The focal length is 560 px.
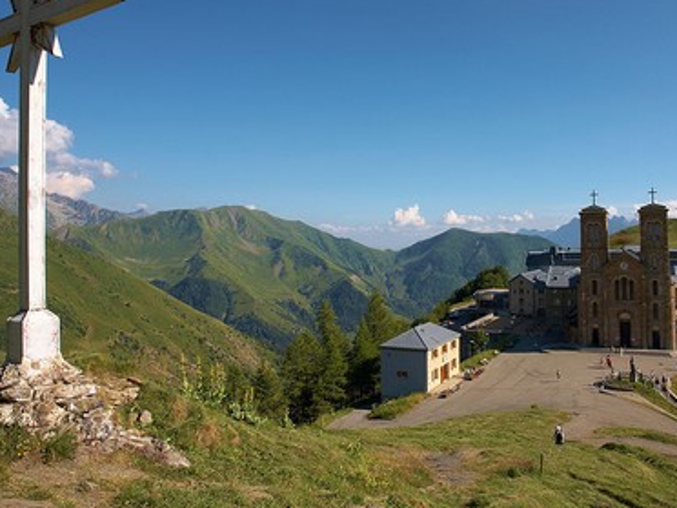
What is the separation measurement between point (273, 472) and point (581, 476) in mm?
11258

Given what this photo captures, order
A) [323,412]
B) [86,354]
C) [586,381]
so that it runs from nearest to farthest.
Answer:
[86,354] < [586,381] < [323,412]

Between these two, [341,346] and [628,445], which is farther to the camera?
[341,346]

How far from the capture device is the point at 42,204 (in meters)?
12.1

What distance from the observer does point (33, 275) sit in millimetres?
11683

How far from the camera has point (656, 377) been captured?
44.8 metres

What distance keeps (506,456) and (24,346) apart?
15.1 meters

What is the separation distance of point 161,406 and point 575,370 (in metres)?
45.5

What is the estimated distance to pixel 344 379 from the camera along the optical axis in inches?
2292

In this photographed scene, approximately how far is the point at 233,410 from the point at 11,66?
10394 millimetres

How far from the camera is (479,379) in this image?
161ft

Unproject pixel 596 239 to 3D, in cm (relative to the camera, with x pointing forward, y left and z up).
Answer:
(6267, -3049, 161)

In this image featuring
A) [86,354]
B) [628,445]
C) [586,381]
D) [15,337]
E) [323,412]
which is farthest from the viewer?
[323,412]

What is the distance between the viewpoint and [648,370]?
48908 mm

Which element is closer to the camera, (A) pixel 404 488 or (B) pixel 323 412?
(A) pixel 404 488

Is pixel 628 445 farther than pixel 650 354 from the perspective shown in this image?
No

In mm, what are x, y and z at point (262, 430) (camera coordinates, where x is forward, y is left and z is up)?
(15859, 1925, -4741)

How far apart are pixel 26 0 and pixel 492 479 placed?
633 inches

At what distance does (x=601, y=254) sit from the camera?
204 feet

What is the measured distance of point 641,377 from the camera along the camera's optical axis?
4346 centimetres

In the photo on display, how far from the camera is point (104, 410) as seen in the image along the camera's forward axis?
37.7 feet

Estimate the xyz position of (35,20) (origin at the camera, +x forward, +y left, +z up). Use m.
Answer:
(11.63, 5.80, 4.55)

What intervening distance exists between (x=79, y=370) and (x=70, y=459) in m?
2.38
